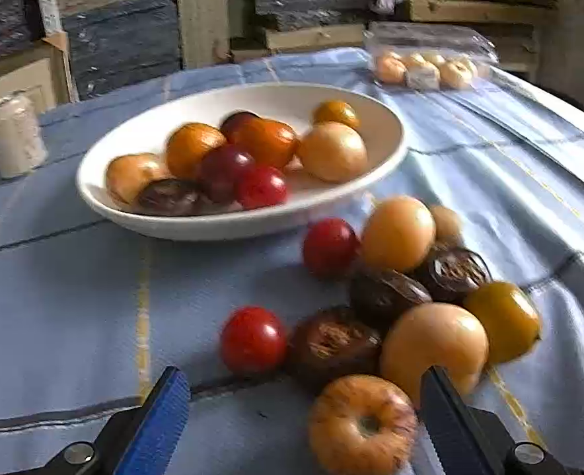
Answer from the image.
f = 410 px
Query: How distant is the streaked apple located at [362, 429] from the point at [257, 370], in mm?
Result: about 56 mm
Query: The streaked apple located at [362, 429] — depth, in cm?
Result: about 12.3 cm
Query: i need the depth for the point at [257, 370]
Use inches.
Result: about 6.4 in
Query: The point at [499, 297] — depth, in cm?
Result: about 15.7 cm
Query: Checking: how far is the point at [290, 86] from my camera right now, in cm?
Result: about 40.1 cm
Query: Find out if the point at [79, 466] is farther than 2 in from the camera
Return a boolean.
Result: true
